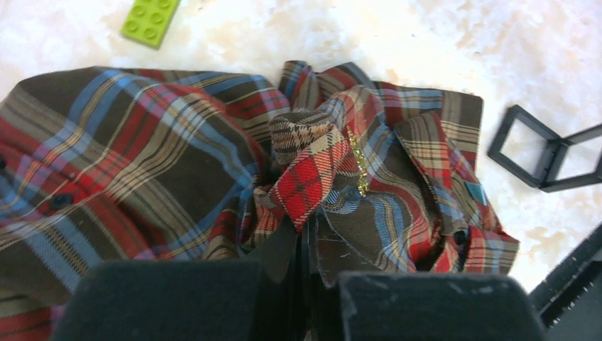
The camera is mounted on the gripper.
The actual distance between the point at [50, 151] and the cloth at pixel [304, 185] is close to 7.8 inches.
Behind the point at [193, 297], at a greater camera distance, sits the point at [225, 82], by 9.0 inches.
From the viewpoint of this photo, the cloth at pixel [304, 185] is 4.4 inches away.
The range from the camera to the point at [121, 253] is 7.7 inches.
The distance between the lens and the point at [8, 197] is 8.2 inches.
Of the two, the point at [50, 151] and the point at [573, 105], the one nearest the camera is the point at [50, 151].
